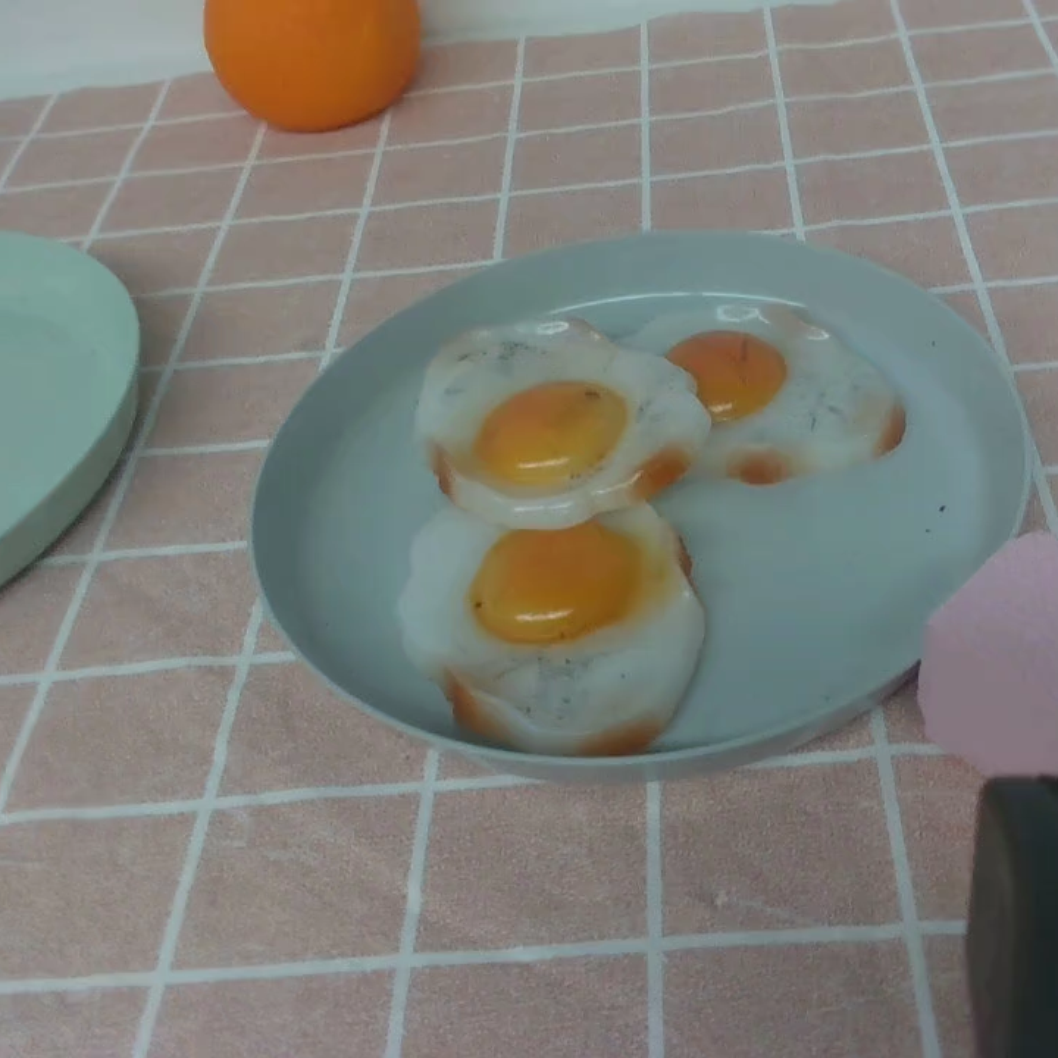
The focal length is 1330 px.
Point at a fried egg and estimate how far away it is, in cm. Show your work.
Pixel: (551, 443)
Edge pixels: (415, 424), (710, 424)
Size in pixels = 710 - 415 = 295 px
Actual size ≈ 7.8 cm
Distance = focal length × actual size / size in pixels = 1330 × 7.8 / 295 = 35.2 cm
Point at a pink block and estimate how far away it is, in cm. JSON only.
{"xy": [1042, 653], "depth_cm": 24.4}
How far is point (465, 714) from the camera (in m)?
0.29
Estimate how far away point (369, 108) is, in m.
0.49
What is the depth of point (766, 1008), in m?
0.24
